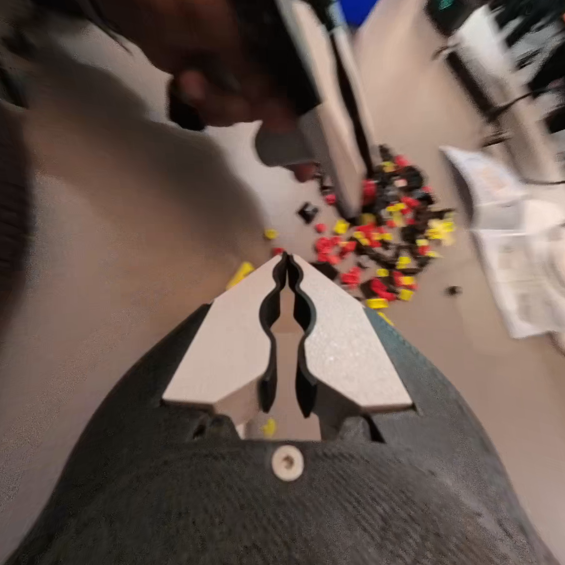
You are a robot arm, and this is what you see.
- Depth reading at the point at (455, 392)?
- 66 mm
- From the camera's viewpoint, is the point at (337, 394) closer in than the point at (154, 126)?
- yes
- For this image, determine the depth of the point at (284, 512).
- 44 mm
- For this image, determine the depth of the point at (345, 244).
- 237 mm
